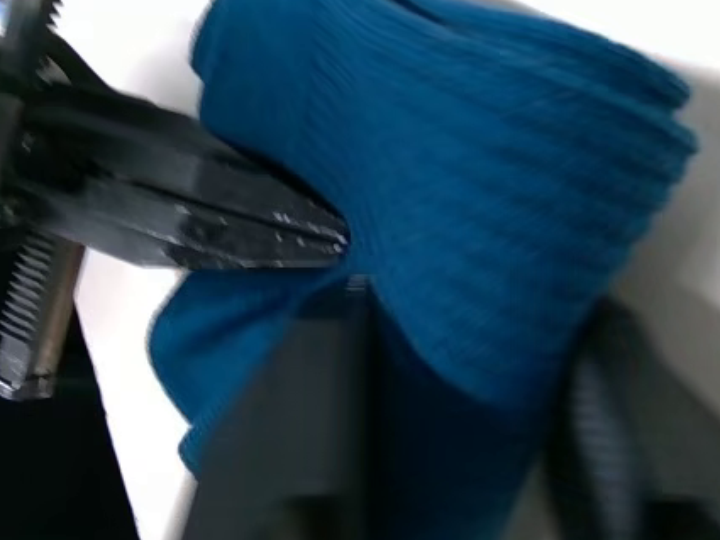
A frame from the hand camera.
### How far away from the viewer does point (9, 153) sit?
5.1 in

### How far from point (420, 43) is point (9, 153)?
3.5 in

### How far off is point (420, 43) from whoever took this picture?
3.2 in

### Please tell me the depth of point (683, 320) as seen from the camera.
3.1 in

### What distance is point (470, 388) from the camera at?
2.9 in

### Which is nearer to the camera, would you say: point (458, 44) or point (22, 19)?
point (458, 44)

